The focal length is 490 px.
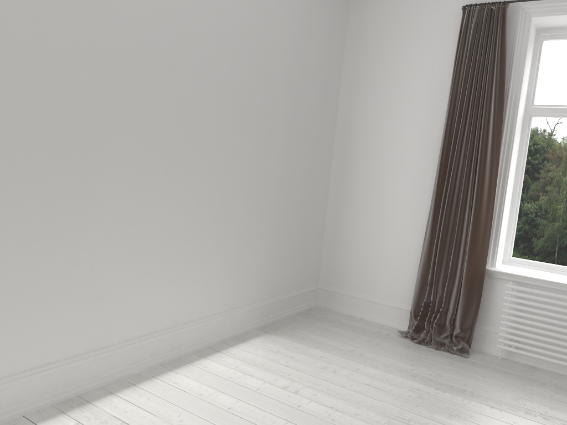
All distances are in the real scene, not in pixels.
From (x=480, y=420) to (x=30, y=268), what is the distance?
2.52 meters

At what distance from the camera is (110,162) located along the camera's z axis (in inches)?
102

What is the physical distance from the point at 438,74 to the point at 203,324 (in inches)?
108

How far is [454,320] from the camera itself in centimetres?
393

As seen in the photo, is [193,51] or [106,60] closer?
[106,60]

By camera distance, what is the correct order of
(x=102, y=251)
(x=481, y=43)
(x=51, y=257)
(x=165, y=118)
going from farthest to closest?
1. (x=481, y=43)
2. (x=165, y=118)
3. (x=102, y=251)
4. (x=51, y=257)

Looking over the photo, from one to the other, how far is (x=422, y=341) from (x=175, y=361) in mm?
1980

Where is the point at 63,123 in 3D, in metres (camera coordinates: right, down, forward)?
(-1.05, -0.43, 2.34)

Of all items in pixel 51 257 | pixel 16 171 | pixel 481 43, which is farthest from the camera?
pixel 481 43

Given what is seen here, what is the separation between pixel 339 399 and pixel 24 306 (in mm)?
1756

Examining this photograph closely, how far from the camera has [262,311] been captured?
3975mm

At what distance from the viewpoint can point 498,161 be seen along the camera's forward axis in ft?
12.3

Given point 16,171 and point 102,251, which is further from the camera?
point 102,251

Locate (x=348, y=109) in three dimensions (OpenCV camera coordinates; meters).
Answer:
(0.59, -0.95, 4.53)

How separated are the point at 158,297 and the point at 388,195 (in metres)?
2.25

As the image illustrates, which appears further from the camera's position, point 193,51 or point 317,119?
point 317,119

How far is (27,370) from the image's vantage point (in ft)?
7.75

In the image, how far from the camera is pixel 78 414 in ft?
7.93

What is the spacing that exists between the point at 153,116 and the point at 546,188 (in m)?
3.12

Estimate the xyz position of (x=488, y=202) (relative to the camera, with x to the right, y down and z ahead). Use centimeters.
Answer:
(157, -7, 376)

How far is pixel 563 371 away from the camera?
3.60 meters

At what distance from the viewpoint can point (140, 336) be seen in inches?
116

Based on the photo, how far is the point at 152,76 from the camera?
2.74m
